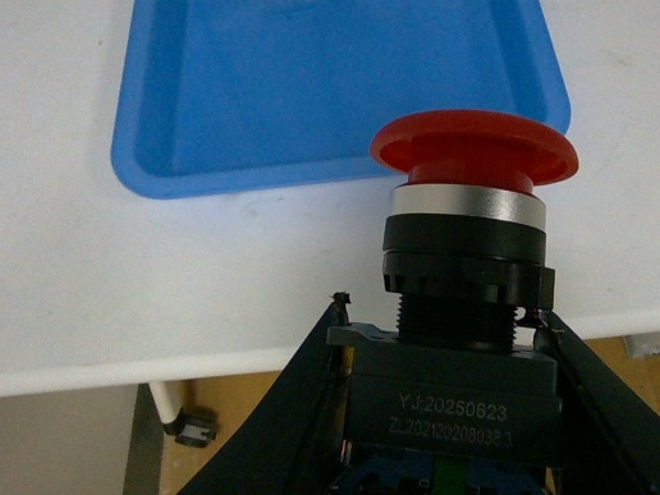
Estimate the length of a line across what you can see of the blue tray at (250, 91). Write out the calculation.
Real span ≈ 25.7 cm
Edge pixels: (129, 40), (549, 40)
Span in pixels = 549 - 129 = 420 px
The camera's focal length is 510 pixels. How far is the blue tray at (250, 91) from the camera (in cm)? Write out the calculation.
Depth = focal length · real span / span in pixels = 510 · 25.7 / 420 = 31.2 cm
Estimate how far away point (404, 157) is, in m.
0.092
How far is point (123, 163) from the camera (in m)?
0.281
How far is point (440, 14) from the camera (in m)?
0.355
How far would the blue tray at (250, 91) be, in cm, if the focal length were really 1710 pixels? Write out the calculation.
Depth = focal length · real span / span in pixels = 1710 · 25.7 / 420 = 104.6 cm
